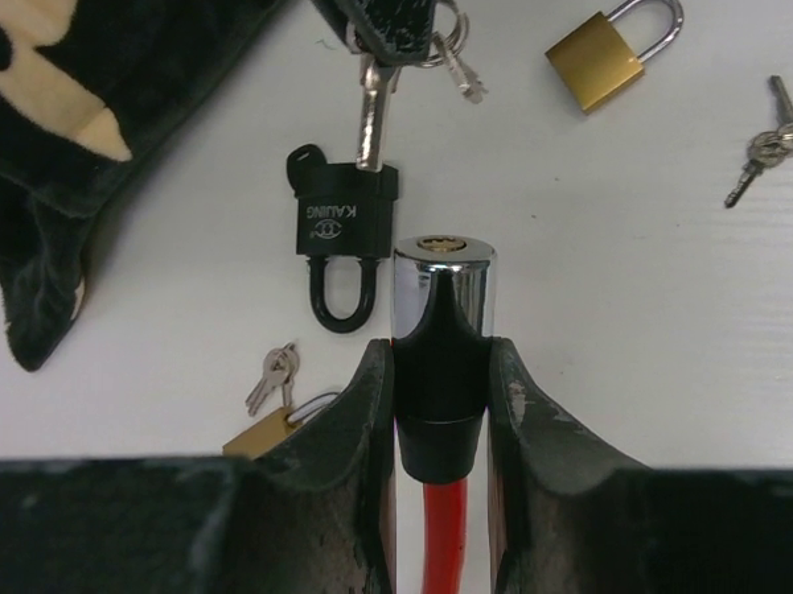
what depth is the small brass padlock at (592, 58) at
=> Close to 25.8cm.
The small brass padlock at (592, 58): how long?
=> 5.9cm, roughly.
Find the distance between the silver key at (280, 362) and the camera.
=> About 33.0cm.
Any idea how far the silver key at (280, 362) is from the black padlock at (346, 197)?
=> Around 10.8cm.
